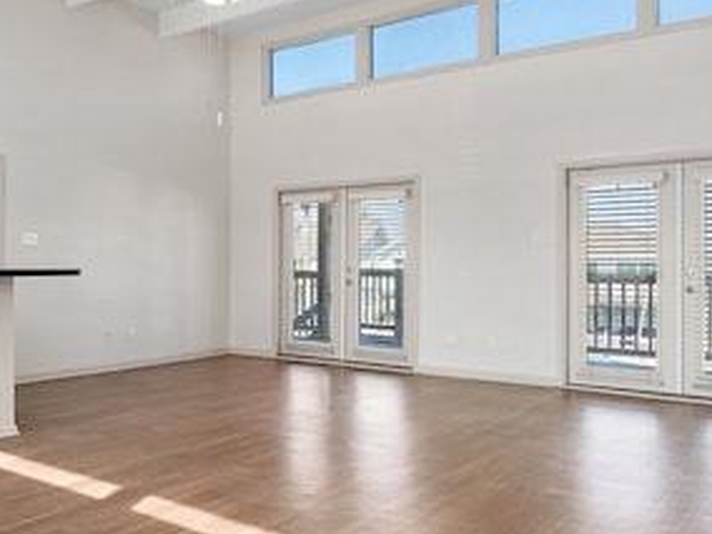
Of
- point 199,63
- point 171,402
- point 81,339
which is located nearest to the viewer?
point 171,402

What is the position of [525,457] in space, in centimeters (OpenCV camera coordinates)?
(93, 110, 447)

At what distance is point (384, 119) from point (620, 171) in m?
2.35

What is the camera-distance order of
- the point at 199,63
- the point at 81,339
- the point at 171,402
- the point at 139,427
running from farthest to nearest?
the point at 199,63
the point at 81,339
the point at 171,402
the point at 139,427

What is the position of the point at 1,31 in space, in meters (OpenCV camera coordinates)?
(-3.34, -2.22, 6.37)

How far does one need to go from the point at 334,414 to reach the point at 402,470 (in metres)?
1.48

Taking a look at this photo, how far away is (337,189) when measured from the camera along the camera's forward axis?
328 inches

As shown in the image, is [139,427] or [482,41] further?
[482,41]

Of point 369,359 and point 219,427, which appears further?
point 369,359

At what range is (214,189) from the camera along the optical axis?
29.1ft

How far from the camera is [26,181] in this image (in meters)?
6.57

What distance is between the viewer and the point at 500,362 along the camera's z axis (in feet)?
24.0

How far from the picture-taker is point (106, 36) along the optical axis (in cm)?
748

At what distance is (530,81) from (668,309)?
234cm

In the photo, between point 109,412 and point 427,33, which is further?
point 427,33

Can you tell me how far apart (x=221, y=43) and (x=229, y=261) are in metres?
2.74

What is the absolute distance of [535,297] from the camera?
714cm

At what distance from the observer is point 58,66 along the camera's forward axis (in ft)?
22.8

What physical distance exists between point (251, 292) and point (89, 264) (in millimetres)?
2249

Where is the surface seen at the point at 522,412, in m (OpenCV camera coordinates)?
(1.19, 1.10, 5.84)

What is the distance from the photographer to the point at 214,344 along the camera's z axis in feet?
29.1

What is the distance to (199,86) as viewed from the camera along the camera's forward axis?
342 inches

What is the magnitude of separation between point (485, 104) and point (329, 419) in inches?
145
